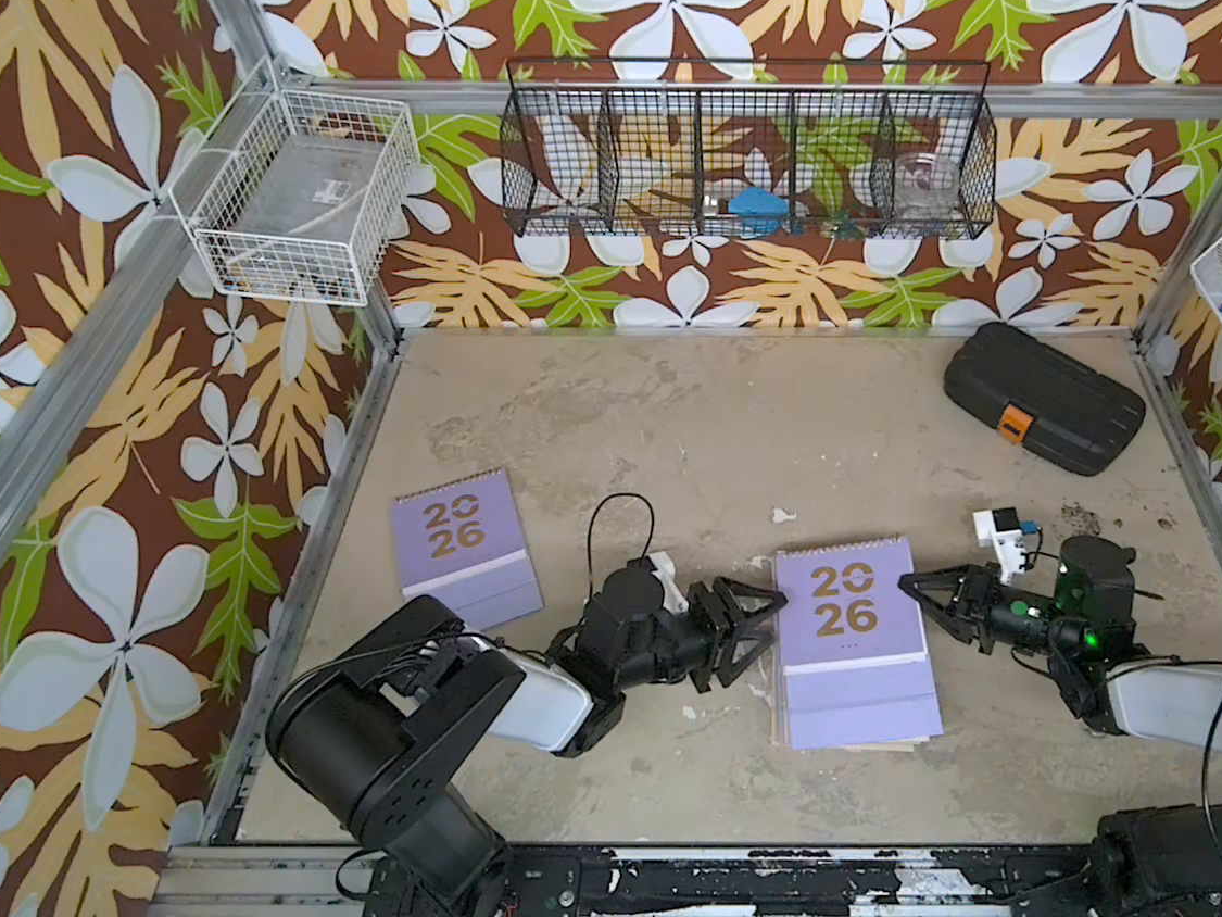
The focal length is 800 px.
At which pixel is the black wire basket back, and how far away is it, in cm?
(608, 148), 98.8 cm
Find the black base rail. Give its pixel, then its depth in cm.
(1049, 893), 75.6 cm
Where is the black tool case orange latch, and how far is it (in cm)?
(1071, 414), 106.1 cm
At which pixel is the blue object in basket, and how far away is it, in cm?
(761, 213), 95.6 cm
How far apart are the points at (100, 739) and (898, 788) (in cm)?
74.5
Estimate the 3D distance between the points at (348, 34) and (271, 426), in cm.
47.0
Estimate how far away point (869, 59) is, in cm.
92.6
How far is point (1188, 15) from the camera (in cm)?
89.4
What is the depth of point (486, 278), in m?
1.20
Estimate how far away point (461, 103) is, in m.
0.95
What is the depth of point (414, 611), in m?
0.52
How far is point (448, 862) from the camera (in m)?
0.61
